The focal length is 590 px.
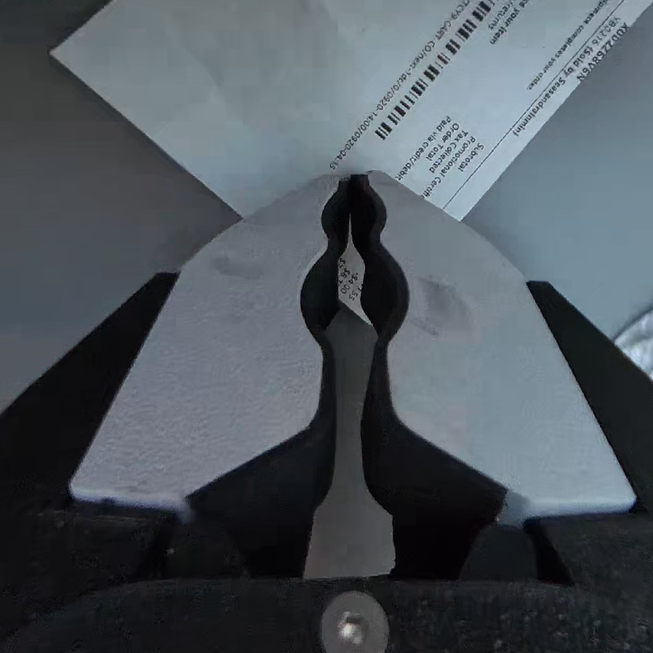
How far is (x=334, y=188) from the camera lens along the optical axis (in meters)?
0.116

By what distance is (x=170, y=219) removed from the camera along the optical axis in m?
0.150

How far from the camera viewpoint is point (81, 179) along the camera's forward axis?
15.1 centimetres

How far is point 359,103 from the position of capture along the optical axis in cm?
13.4

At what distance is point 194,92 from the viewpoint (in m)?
0.140

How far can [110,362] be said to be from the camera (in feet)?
0.272

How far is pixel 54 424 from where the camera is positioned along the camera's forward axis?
0.250 ft

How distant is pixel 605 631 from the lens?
5.4 cm
